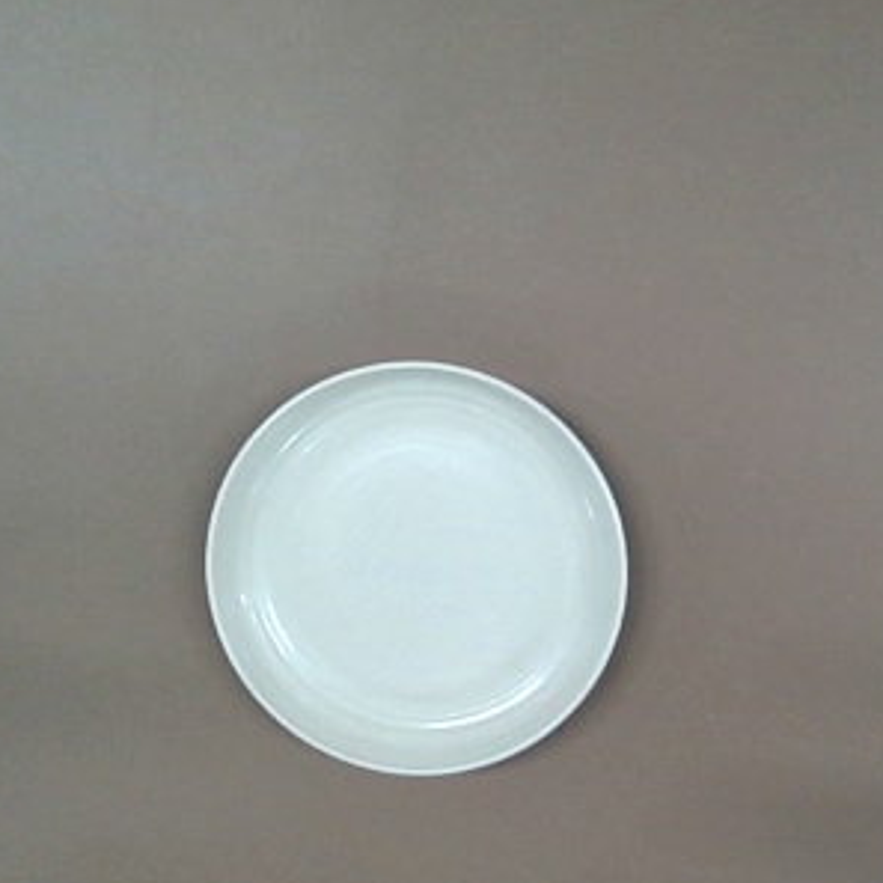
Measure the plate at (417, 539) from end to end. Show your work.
Actual size ≈ 19.9 cm
Edge pixels: (206, 569), (625, 569)
Size in pixels = 625 - 206 = 419 px
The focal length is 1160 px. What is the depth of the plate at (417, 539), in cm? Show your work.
Depth = focal length × actual size / size in pixels = 1160 × 19.9 / 419 = 55.1 cm
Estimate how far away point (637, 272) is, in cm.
54.0
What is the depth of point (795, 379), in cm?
54.7
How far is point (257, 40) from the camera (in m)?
0.525
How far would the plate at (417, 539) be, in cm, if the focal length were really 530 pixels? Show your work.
Depth = focal length × actual size / size in pixels = 530 × 19.9 / 419 = 25.2 cm
